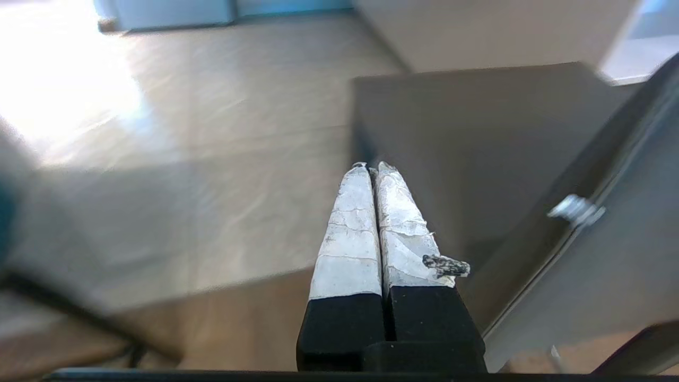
- the spot at (485, 284) range from camera: 0.8 feet
- the grey seat at pixel (477, 132) camera range: 1.4 feet
- the spot at (219, 56) vs the spot at (468, 109) depth delta: 4.1 feet
- camera-to-spot at (195, 156) distance: 4.0 feet
- measured depth of the spot at (136, 54): 5.6 feet
- measured distance the spot at (136, 54) to the grey seat at pixel (477, 132): 6.0 feet
- 3D distance between the spot at (132, 88) and the spot at (485, 284): 5.5 feet
- the spot at (132, 88) depth value: 4.9 feet
